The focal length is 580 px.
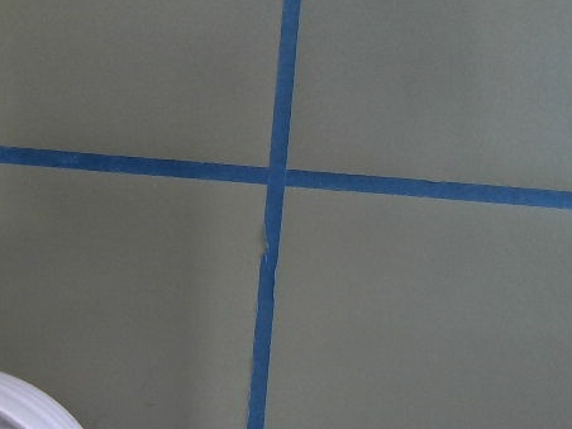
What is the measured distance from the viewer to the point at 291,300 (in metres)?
0.344

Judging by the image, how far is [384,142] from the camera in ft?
1.108

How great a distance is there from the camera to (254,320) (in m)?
0.345

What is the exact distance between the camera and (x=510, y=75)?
33.6 cm

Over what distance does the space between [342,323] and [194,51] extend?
0.180 meters

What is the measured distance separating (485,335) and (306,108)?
0.168 metres

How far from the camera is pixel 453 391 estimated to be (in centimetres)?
34.9

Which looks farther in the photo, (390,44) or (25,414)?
(390,44)

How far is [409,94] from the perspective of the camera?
1.102 feet

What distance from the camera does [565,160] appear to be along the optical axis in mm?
340

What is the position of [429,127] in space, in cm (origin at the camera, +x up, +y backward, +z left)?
(5.1, -33.7, -8.3)

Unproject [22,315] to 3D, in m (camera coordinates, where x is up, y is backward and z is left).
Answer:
(-0.059, -0.343, 0.155)

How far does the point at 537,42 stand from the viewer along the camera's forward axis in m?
0.334

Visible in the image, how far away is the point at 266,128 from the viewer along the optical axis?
336 millimetres

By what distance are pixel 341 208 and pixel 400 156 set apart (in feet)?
0.150

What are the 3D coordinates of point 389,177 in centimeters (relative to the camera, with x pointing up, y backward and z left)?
(2.1, -33.9, -6.0)

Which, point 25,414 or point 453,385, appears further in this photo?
point 453,385

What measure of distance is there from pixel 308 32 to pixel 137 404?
0.238 meters

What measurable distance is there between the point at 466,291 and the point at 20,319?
260 millimetres

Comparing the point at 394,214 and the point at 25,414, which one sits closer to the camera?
the point at 25,414

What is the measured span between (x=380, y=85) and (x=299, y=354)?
16.4cm
